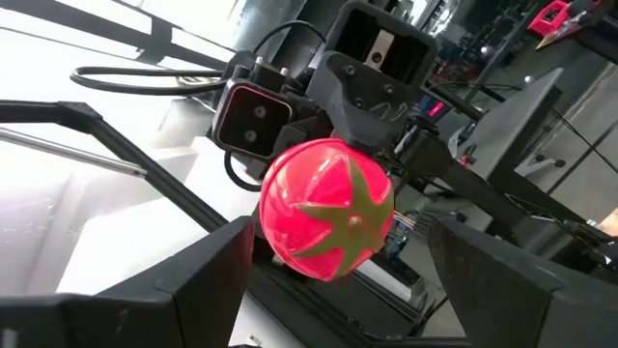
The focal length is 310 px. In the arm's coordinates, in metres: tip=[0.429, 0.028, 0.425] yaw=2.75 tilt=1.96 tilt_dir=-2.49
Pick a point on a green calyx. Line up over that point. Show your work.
Green calyx: at (350, 217)
Where the gripper would land: (345, 227)
Gap right in the image ≈ 0.003 m
Gap up in the image ≈ -0.004 m
Image right, in the arm's axes = (cos(yaw), sin(yaw)) = (cos(2.75), sin(2.75)) = (-0.924, 0.382)
Image up, in the arm's axes = (-sin(yaw), cos(yaw)) = (-0.382, -0.924)
Move = gap right × image right + gap up × image up = 0.003 × (-0.924, 0.382) + (-0.004) × (-0.382, -0.924) = (-0.001, 0.005) m
Goal = tip + move = (0.429, 0.028) + (-0.001, 0.005) = (0.428, 0.033) m
Length of the move = √((-0.001)² + 0.005²) = 0.005 m
Lined up to begin with (within 0.02 m)? 0.005 < 0.02, so yes
